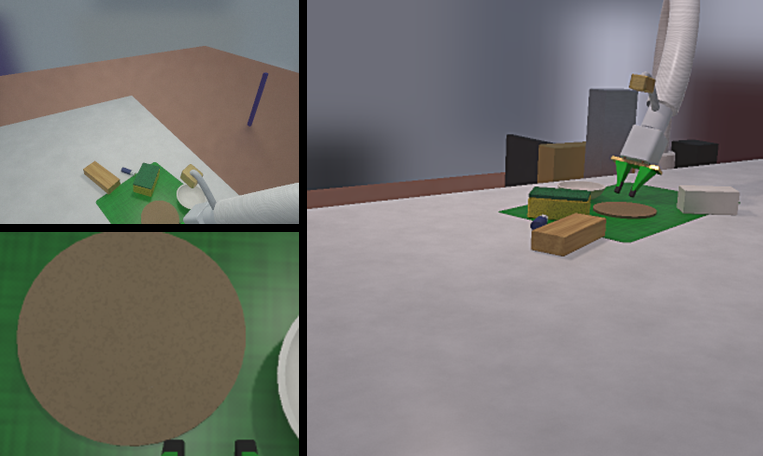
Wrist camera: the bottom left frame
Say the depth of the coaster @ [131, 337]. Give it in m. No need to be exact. 0.19 m
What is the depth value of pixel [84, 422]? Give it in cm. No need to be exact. 18 cm
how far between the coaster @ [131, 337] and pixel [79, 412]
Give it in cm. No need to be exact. 4 cm
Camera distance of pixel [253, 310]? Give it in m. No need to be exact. 0.19 m
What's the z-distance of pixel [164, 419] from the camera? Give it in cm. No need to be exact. 18 cm
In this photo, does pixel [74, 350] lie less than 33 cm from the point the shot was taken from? yes
